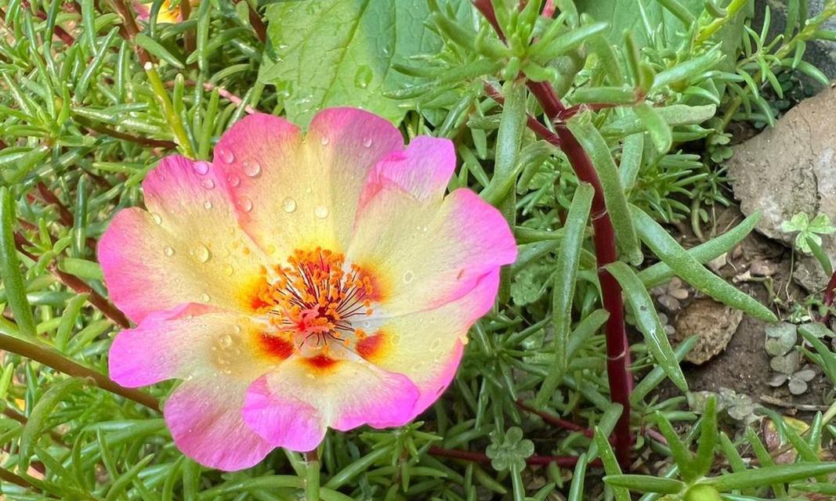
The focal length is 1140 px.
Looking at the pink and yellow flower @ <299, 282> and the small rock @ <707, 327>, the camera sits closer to the pink and yellow flower.
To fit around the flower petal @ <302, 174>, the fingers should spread 2 cm.
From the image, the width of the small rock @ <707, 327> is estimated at 1 cm.
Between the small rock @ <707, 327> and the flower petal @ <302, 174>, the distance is 8 cm.
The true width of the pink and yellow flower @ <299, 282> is 5 cm.
